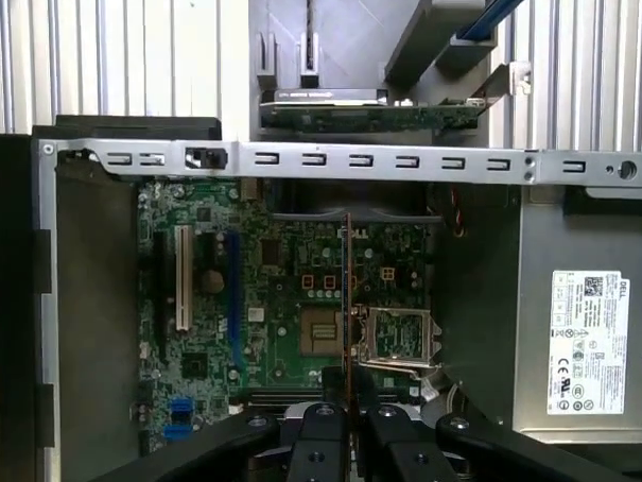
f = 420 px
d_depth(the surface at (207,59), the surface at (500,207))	12 centimeters
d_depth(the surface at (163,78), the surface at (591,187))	16 centimeters
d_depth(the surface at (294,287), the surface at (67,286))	12 centimeters
